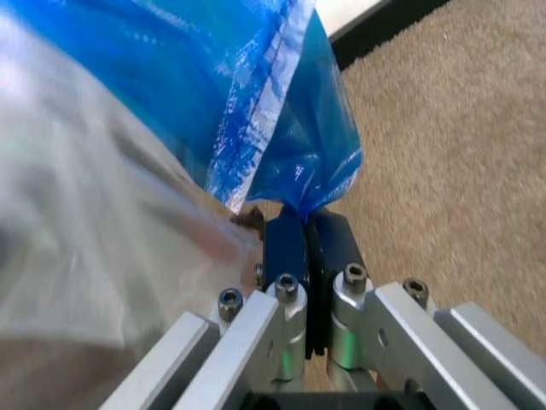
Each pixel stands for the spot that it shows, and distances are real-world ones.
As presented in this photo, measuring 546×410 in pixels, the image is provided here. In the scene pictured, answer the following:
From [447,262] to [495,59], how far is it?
0.212 meters

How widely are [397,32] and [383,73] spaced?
0.057 m

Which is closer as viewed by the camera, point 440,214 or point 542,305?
point 542,305

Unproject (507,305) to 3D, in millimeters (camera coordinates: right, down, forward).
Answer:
(198, 63, 228)

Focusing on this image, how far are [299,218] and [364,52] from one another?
0.356 metres

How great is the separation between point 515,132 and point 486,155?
0.034m

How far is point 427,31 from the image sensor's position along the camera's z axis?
38.5 centimetres

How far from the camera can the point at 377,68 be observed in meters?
0.392

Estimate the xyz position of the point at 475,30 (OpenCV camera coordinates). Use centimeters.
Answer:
(26.7, -17.1, 35.6)

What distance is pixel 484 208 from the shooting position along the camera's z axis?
266 millimetres

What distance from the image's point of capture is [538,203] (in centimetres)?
25.1

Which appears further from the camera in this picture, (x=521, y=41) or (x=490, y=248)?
(x=521, y=41)

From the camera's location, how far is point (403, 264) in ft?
0.909

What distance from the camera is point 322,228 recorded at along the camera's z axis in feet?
0.371

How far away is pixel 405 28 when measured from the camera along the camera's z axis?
399 mm

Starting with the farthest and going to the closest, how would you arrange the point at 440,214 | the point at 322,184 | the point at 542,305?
the point at 440,214 > the point at 542,305 > the point at 322,184

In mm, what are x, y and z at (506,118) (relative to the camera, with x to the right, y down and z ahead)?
(256, -71, 296)

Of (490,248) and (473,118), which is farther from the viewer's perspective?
(473,118)

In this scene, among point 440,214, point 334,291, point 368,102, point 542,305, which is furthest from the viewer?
point 368,102

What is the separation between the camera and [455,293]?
0.246 meters

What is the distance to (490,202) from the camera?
26.7cm

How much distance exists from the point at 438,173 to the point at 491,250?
0.079 meters

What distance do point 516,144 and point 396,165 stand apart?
0.114 meters
